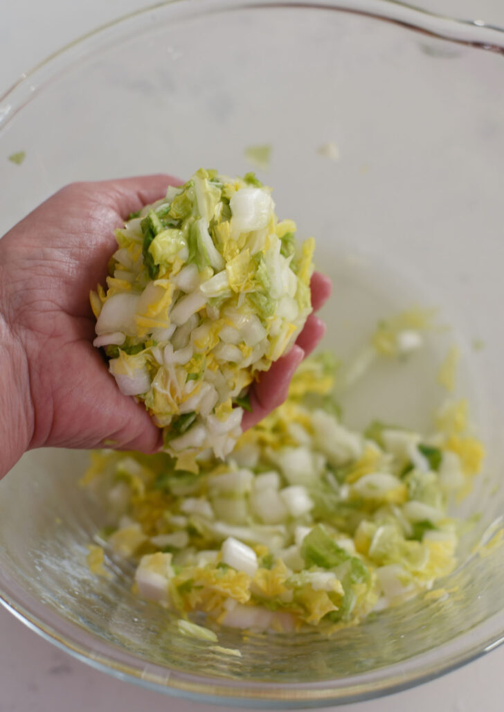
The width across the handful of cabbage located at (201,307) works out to 74 mm.
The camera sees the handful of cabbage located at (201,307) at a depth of 371 mm.
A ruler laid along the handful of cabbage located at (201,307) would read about 105 mm.
